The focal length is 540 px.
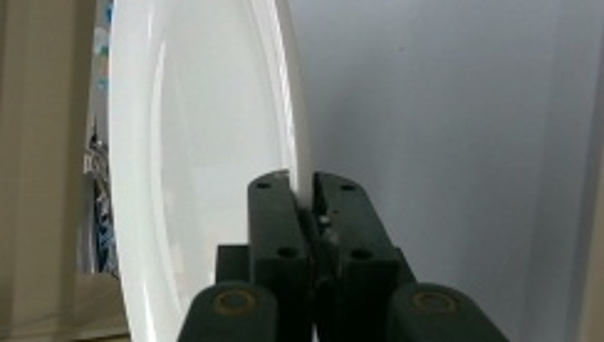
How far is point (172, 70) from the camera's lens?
20.7 centimetres

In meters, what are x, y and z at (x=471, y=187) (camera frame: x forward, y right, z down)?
(0.188, 0.057, 0.006)

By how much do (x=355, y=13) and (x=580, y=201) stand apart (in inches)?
4.69

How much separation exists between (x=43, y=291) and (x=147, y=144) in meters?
1.344

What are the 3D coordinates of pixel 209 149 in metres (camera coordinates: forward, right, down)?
(0.197, -0.035, -0.008)

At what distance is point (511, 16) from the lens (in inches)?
7.10

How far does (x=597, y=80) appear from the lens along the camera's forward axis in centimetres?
15.9

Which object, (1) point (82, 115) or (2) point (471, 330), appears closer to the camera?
(2) point (471, 330)

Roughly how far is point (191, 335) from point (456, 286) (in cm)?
14.4

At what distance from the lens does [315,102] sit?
24.8 cm

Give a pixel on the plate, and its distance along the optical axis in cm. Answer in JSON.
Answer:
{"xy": [196, 132], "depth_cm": 20.2}

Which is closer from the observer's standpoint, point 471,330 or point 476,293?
point 471,330

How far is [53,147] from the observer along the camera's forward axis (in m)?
1.393

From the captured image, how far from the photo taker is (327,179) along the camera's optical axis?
12.2cm

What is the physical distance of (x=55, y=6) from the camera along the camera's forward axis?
54.49 inches

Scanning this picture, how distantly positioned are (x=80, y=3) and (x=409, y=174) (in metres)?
1.457

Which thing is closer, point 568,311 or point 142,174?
point 568,311

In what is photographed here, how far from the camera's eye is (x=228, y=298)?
2.82 inches
